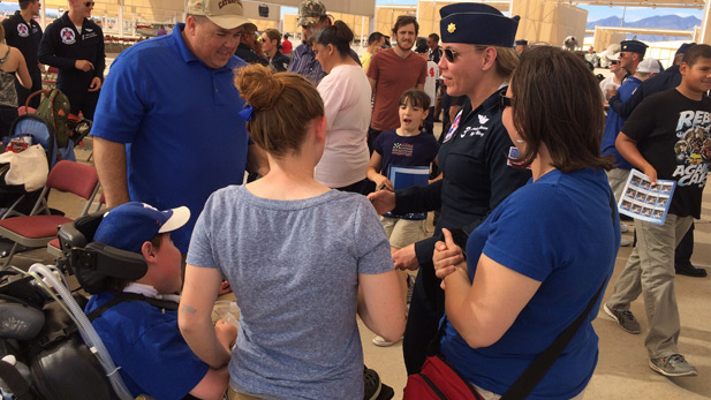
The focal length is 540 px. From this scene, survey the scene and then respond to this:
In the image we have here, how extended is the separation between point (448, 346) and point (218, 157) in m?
1.38

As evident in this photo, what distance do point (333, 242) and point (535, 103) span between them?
576 millimetres

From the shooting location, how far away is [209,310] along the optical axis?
1327 millimetres

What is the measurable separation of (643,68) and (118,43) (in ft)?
66.6

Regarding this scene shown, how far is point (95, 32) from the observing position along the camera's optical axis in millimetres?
6023

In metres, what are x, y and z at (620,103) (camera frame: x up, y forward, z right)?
(0.94, 5.23, 2.57)

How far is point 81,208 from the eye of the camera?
17.6ft

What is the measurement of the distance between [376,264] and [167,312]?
2.54 feet

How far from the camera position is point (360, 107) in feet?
11.3

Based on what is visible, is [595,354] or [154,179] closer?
[595,354]

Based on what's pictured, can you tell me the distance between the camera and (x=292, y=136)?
50.1 inches

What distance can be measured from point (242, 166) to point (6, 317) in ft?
4.31

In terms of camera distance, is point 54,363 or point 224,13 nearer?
point 54,363

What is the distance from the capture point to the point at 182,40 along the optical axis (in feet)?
7.49

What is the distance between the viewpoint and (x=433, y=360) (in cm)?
151

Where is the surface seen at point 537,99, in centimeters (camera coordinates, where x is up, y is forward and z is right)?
(24, 127, 43)

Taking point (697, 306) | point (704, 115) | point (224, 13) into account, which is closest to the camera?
point (224, 13)

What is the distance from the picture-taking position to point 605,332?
368cm

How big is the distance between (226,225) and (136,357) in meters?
0.49

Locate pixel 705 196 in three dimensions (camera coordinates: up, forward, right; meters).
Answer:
(0.05, 7.54, 4.89)

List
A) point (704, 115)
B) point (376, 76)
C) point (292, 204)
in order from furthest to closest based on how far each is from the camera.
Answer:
point (376, 76) > point (704, 115) > point (292, 204)

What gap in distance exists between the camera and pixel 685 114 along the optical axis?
3223mm

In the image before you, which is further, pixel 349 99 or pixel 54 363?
pixel 349 99
